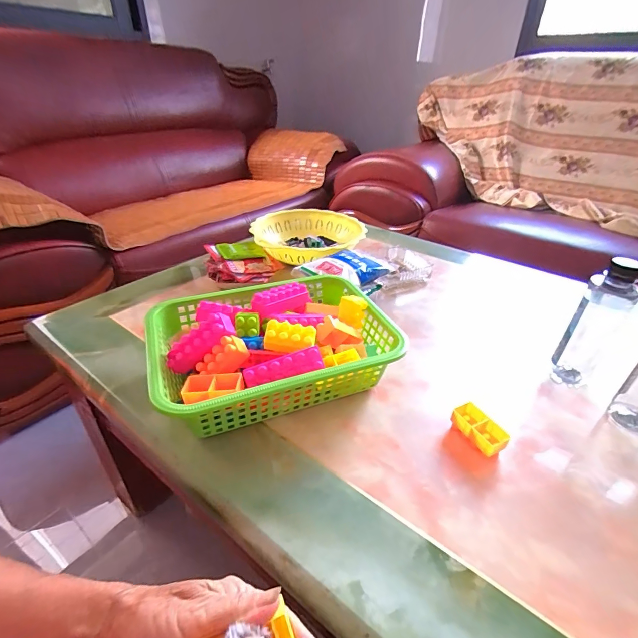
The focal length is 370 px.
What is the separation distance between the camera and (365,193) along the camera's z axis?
1460 mm

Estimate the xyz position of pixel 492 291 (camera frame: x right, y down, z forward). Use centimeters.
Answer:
(35.9, -5.8, 75.7)

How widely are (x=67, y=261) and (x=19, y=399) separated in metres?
0.38

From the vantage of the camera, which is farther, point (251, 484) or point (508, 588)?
point (251, 484)

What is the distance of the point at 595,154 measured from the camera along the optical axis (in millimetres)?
1403

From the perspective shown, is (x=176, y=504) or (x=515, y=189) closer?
(x=176, y=504)

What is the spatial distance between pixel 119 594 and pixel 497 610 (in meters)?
0.29

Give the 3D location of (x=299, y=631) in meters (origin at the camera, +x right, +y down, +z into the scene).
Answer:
(-0.013, 0.210, 0.246)

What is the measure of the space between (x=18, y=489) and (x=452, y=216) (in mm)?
1551

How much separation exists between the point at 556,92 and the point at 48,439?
7.188 ft

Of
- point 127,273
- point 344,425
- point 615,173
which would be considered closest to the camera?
point 344,425

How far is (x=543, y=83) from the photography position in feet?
5.02

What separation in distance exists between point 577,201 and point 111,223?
167.6cm

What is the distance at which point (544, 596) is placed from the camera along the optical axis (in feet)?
0.99

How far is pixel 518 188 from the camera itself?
1.48 metres

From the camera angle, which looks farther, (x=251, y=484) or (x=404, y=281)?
(x=404, y=281)

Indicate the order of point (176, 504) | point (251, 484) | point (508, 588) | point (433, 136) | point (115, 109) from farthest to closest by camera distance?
1. point (433, 136)
2. point (115, 109)
3. point (176, 504)
4. point (251, 484)
5. point (508, 588)

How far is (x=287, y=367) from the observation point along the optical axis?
0.41 m

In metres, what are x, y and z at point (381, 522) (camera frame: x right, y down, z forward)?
(0.059, 0.193, 0.347)

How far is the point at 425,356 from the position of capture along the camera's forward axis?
553 mm

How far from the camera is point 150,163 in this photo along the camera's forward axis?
1573 mm

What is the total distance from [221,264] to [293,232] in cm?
28.2

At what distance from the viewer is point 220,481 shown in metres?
0.38
